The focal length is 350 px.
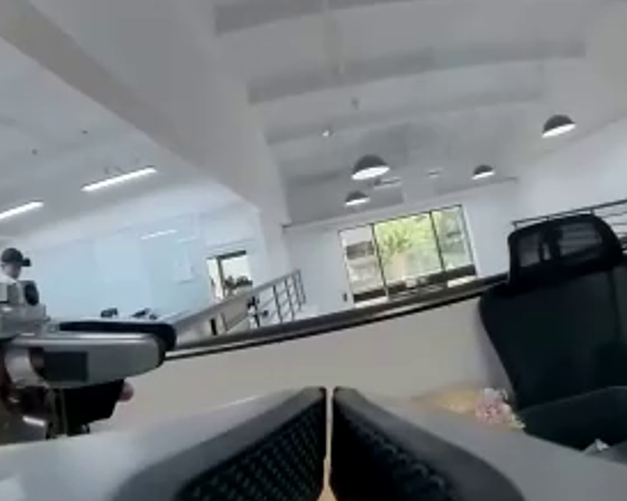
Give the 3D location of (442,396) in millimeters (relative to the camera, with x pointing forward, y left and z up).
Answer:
(917, -361, -421)

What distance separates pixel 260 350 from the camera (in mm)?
983

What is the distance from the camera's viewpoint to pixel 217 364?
993mm

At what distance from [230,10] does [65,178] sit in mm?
4385

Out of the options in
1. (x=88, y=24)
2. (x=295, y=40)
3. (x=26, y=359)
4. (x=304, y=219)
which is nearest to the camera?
(x=26, y=359)

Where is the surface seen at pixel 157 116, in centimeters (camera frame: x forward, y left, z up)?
(187.2, 92.8, 77.8)

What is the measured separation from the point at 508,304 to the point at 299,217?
6.144 meters

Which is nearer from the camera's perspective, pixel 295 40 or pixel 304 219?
pixel 295 40

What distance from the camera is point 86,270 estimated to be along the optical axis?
18.936ft

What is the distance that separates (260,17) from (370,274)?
4963 mm

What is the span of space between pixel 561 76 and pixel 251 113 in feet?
18.515

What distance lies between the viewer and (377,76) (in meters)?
4.564

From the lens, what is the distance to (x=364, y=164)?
4.560m

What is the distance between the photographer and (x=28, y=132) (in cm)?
413.2

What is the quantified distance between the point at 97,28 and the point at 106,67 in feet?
0.626

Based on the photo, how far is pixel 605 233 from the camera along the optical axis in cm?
79.2

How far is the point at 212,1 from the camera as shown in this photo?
287.4 centimetres

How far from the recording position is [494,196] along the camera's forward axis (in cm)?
682.8

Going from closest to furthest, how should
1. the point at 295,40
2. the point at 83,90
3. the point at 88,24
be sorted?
the point at 88,24 < the point at 83,90 < the point at 295,40

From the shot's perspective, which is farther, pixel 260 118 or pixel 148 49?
pixel 260 118

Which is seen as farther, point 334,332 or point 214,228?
point 214,228

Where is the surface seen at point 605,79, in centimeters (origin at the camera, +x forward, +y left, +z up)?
(422.3, -480.8, 278.2)

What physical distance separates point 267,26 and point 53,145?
13.211 feet
